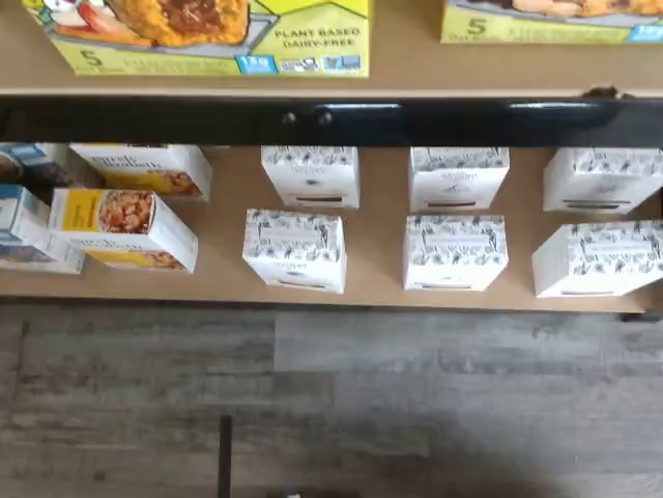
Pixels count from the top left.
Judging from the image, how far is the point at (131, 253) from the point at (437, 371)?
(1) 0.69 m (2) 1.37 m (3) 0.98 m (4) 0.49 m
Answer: (4) 0.49 m
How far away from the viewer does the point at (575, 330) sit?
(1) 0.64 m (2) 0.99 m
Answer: (2) 0.99 m
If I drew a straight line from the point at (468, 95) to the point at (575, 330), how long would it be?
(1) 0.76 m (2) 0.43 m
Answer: (1) 0.76 m
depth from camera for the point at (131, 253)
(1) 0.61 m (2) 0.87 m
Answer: (2) 0.87 m
